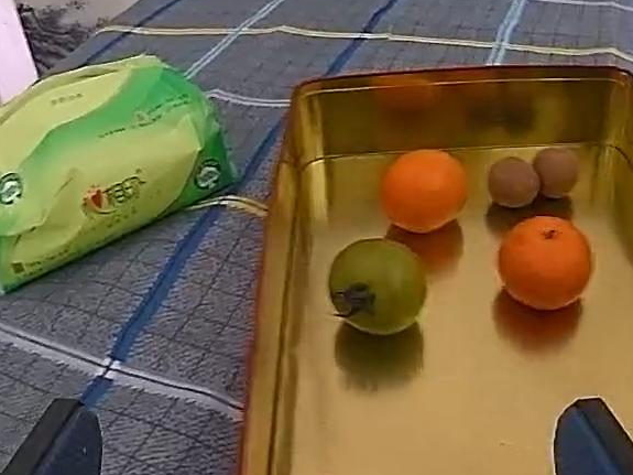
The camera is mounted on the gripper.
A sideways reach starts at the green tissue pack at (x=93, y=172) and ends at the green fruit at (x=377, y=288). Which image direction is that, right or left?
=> right
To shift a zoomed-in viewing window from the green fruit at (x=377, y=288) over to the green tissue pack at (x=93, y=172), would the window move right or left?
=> left
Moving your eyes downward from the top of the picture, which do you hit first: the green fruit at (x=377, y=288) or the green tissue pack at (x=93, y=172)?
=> the green tissue pack
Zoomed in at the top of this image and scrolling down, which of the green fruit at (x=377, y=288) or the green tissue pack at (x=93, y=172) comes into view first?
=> the green tissue pack
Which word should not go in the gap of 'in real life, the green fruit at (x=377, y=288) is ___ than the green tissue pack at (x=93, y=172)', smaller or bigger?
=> bigger
